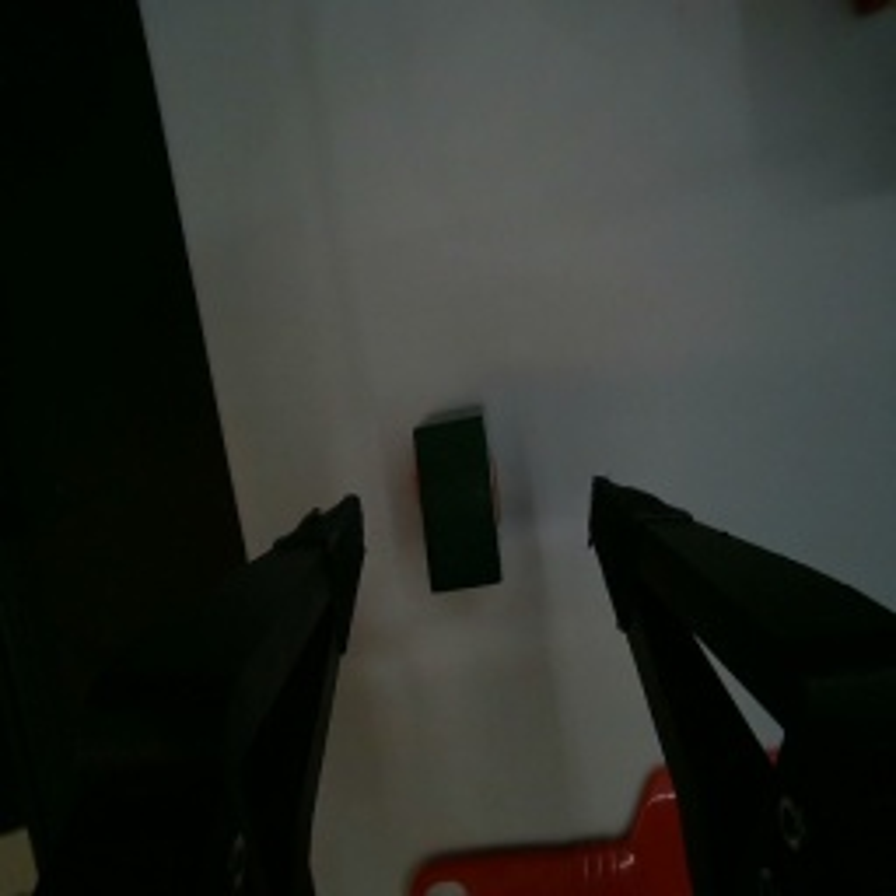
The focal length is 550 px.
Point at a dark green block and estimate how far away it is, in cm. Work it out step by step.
Position in the image: (456, 505)
Edges: (423, 503), (496, 494)
Size in the image = sqrt((496 - 423)^2 + (503 - 494)^2) = 74 px
Physical size: about 2.2 cm
Depth = focal length * physical size / size in the image = 550 * 2.2 / 74 = 16.4 cm
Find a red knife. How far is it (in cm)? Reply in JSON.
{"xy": [582, 855], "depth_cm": 19.3}
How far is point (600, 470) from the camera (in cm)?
18.2
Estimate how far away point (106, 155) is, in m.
0.181
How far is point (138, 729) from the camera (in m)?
0.070
